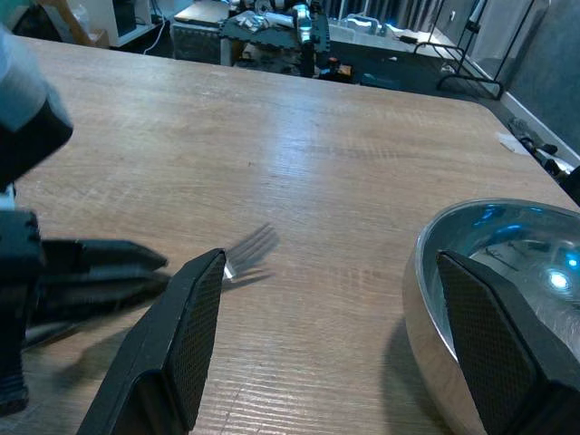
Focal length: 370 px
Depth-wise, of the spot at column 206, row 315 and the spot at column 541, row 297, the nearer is the spot at column 206, row 315.
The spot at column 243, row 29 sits 1775 millimeters from the camera.
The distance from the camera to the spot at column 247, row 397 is 173 millimeters.
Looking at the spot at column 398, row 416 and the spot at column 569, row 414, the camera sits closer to the spot at column 569, row 414.
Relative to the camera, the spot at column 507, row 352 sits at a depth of 72 millimeters.
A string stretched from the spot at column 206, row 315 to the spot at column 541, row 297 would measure 186 millimeters.
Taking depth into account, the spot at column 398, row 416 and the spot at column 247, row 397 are 72 millimeters apart.
